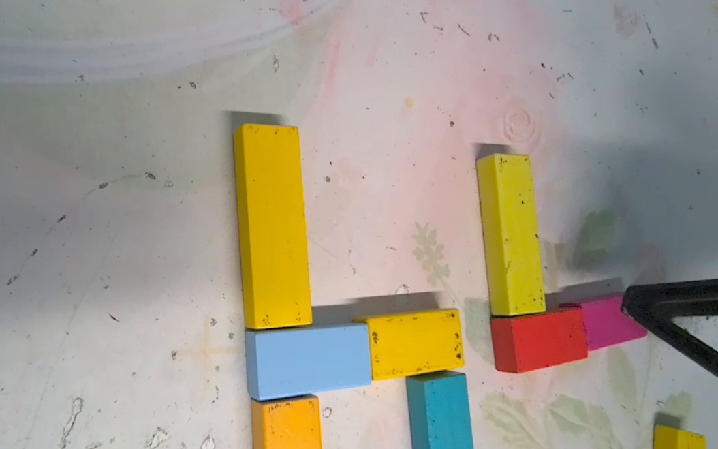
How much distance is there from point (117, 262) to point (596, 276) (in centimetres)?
30.6

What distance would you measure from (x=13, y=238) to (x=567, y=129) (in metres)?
0.34

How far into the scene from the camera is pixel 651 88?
406mm

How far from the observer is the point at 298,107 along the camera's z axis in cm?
24.0

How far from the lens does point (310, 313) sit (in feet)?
0.70

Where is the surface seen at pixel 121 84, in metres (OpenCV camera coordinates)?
(-0.108, -0.059, 0.193)

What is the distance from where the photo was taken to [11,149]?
166 millimetres

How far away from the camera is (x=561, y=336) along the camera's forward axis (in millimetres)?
298

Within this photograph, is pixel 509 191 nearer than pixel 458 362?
No

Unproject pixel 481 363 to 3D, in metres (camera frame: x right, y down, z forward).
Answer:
(0.067, 0.077, 0.285)

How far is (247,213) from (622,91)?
0.31m

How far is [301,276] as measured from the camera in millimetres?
214

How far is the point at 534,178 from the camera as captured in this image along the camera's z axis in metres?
0.33

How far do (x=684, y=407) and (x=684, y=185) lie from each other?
15.5 cm

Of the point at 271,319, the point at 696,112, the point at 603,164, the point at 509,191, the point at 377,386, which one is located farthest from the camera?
the point at 696,112

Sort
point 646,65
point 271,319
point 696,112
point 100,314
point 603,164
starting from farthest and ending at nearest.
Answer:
1. point 696,112
2. point 646,65
3. point 603,164
4. point 271,319
5. point 100,314

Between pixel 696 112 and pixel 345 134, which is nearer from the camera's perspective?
pixel 345 134

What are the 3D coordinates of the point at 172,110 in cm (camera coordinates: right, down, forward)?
(-8.8, -5.0, 20.4)

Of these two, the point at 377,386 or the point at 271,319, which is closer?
the point at 271,319

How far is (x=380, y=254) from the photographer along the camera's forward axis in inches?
10.09

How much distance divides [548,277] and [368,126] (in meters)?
0.15

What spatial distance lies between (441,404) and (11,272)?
21.2 cm

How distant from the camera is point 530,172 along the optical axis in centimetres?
30.1
